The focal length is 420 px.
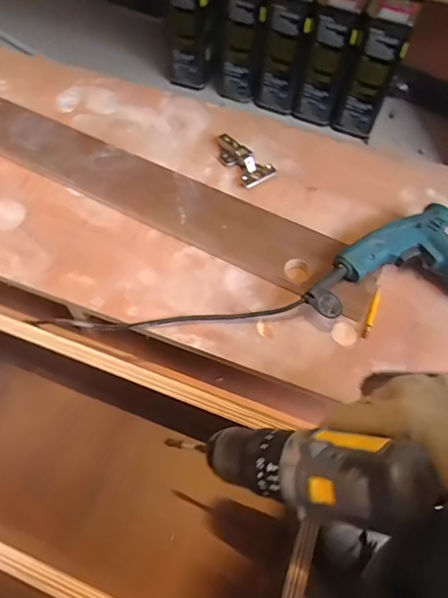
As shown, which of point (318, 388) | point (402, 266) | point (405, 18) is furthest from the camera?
point (405, 18)

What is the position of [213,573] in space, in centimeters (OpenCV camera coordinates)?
(-1.3, 32.3, 50.3)

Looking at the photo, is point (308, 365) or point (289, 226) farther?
point (289, 226)

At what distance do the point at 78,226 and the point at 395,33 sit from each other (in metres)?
0.616

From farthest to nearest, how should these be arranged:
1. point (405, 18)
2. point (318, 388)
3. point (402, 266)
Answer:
1. point (405, 18)
2. point (402, 266)
3. point (318, 388)

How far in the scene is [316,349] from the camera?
1.774 ft

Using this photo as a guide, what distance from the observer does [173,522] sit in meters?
0.528

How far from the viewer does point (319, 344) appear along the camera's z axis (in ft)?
1.789

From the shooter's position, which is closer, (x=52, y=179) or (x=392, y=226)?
(x=392, y=226)

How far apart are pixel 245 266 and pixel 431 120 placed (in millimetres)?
601

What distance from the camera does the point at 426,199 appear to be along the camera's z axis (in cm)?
65.1

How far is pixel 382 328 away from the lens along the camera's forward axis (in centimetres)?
55.4

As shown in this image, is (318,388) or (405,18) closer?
(318,388)

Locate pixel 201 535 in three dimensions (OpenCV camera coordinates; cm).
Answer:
(-2.8, 29.1, 52.5)

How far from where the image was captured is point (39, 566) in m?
0.408

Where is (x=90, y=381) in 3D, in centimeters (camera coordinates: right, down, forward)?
(-19.4, 11.9, 61.4)

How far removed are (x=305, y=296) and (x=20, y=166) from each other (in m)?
0.512

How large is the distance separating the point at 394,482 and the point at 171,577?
37.2cm

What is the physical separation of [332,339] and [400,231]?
6.80 inches

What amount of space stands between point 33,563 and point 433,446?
0.380 meters

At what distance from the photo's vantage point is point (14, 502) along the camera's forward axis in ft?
1.725

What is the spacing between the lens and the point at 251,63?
2.946 feet

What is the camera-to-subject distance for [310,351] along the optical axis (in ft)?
1.764
